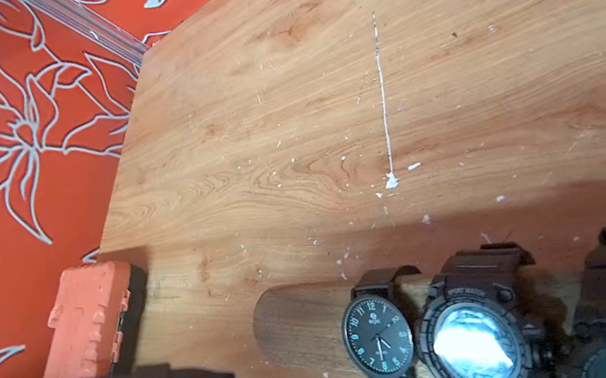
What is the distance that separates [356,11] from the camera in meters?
0.435

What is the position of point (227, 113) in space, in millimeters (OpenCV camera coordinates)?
(-100, -90, 534)

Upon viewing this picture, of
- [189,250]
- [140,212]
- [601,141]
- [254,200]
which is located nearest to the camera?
[601,141]

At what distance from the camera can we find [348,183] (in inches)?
14.43

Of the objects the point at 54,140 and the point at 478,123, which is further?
the point at 54,140

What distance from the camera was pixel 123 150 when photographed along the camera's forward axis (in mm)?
732

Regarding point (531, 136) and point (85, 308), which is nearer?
point (531, 136)

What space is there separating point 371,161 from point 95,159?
571 mm

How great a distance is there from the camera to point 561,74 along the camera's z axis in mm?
287

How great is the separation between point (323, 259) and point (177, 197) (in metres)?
0.278

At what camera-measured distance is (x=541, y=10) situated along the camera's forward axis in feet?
1.016

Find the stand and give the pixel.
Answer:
[296,328]

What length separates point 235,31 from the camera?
0.585 meters

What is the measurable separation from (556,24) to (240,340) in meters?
0.332

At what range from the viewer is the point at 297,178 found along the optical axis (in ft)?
1.343

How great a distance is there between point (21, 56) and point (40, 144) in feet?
0.463

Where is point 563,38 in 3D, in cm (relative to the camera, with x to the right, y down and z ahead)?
(16.4, -9.0, 29.5)

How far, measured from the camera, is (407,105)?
0.355m
